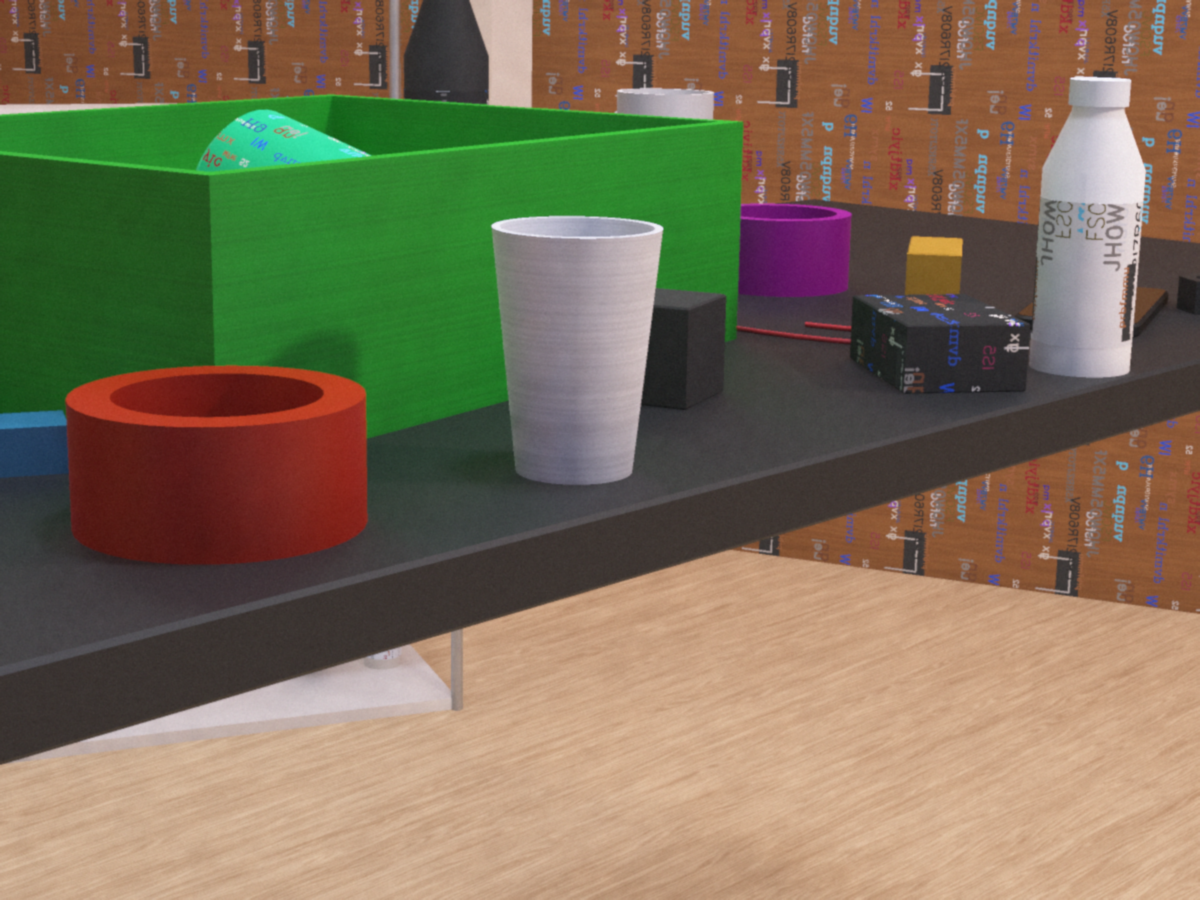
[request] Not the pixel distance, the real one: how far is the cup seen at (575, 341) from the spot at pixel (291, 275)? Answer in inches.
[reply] 4.9
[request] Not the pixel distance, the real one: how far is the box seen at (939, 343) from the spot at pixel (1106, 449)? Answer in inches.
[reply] 94.0
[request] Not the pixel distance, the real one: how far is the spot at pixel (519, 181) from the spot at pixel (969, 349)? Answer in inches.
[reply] 9.3
